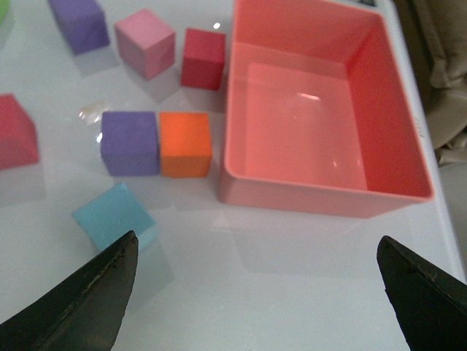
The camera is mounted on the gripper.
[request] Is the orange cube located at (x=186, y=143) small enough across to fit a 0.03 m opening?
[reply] no
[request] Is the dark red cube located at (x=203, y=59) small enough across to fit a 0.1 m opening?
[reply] yes
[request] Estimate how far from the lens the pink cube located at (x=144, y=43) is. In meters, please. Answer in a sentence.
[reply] From where the picture was taken, the pink cube located at (x=144, y=43) is about 0.382 m away.
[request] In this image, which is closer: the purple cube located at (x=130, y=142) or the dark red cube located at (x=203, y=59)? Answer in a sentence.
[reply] Between the purple cube located at (x=130, y=142) and the dark red cube located at (x=203, y=59), the one that comes first in depth is the purple cube.
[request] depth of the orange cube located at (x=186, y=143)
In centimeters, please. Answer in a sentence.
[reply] The distance between the lens and the orange cube located at (x=186, y=143) is 32.6 cm.
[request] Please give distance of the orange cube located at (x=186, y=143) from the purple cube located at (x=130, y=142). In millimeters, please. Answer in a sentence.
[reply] The orange cube located at (x=186, y=143) and the purple cube located at (x=130, y=142) sit about 60 mm from each other.
